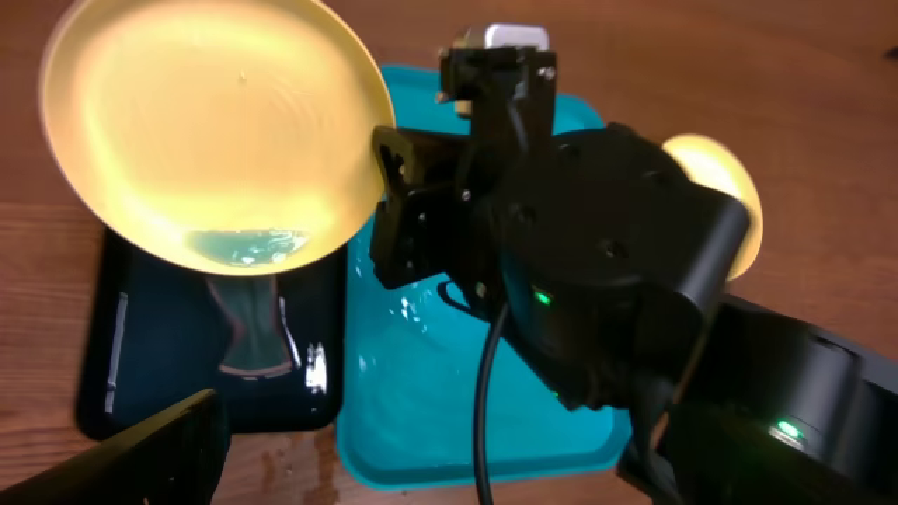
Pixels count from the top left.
Q1. Left or right of the claw is the dark navy tray at (141,366)?
(A) right
(B) left
A1. B

Q2. How far do you have to raise or lower the gripper, in its own frame, to point straight at the plate at (212,126)?
(A) up by 2 centimeters
(B) down by 2 centimeters
A2. A

Q3. Is the target, the plate at (212,126), left or right of where the fingers are?
(A) right
(B) left
A3. B

Q4. How much further along its pointing direction must the tool tip go to reach the level of the dark navy tray at (141,366)?
(A) 30 centimeters
(B) 21 centimeters
A4. B

